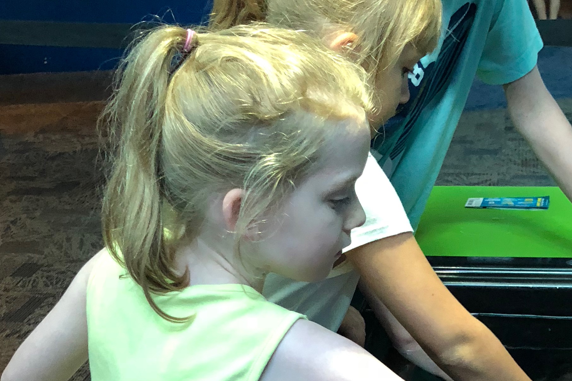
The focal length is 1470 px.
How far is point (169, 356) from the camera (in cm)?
131.0
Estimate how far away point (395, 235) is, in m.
1.50
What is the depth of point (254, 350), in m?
1.28
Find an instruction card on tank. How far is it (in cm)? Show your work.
Location: (507, 202)
Edges: (465, 203), (550, 199)
Apparent size = √((550 − 465)² + (203 − 199)²) = 85 px
True size ≈ 12.6 cm
Distance from the camera = focal length × true size ÷ apparent size = 1470 × 12.6 ÷ 85 = 217.9 cm
